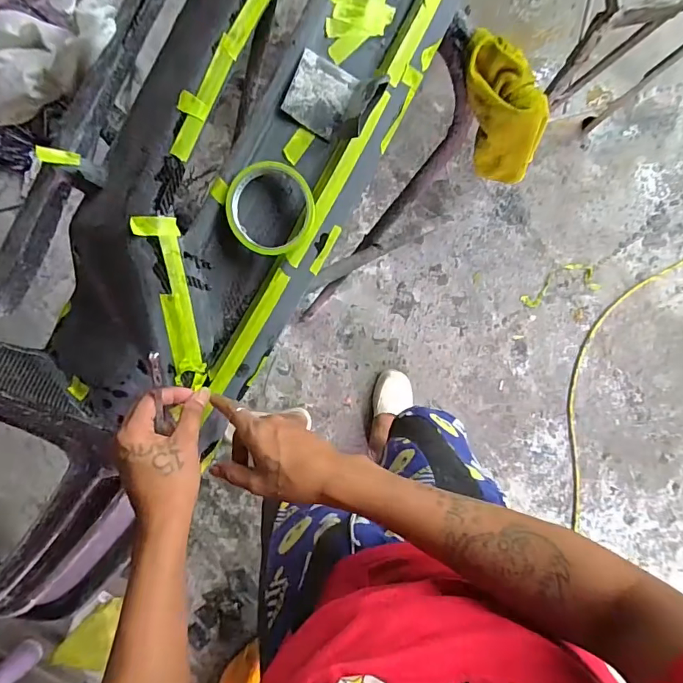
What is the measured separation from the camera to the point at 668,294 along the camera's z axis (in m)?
1.310

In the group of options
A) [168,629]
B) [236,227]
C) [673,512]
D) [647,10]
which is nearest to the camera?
[168,629]

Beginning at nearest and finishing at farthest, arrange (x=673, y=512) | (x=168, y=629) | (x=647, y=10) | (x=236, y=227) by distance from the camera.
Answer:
1. (x=168, y=629)
2. (x=236, y=227)
3. (x=647, y=10)
4. (x=673, y=512)

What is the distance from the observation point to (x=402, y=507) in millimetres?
379

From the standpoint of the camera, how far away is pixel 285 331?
1.341 m

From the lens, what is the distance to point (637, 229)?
1311 millimetres

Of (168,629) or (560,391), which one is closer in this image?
(168,629)

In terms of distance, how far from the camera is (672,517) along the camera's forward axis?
4.251ft

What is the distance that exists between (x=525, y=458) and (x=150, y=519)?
47.00 inches

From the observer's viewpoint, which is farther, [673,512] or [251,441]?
[673,512]

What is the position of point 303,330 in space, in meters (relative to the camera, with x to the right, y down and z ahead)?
(-0.112, -0.034, 1.340)

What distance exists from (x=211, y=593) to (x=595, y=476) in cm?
122.7

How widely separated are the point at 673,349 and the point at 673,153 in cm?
57.2

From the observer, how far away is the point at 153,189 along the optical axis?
1.430ft

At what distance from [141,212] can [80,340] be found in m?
0.191

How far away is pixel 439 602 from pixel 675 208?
143.1 cm

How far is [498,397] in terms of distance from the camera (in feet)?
4.352

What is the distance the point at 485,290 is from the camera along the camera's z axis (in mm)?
1318

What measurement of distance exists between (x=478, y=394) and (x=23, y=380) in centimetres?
112.7

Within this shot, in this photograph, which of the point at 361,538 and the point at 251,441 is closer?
the point at 251,441

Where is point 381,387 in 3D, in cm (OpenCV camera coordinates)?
(11.8, 13.5, 133.1)

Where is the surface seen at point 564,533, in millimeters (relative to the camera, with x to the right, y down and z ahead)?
(169, 146, 343)

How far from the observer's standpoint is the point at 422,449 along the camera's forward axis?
0.722m
